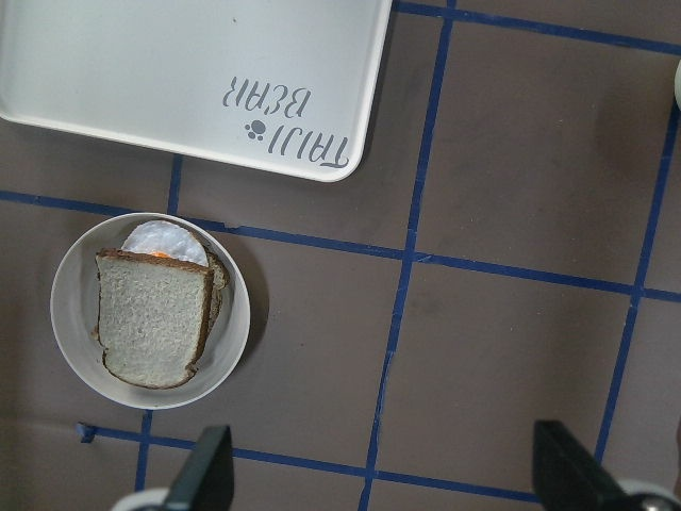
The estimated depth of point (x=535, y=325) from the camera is 508 mm.
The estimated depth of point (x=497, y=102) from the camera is 483 mm.
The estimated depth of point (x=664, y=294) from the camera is 503 mm.
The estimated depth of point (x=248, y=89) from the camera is 485 mm.
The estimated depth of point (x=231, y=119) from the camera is 489 mm.
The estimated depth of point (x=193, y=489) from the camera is 112 mm.
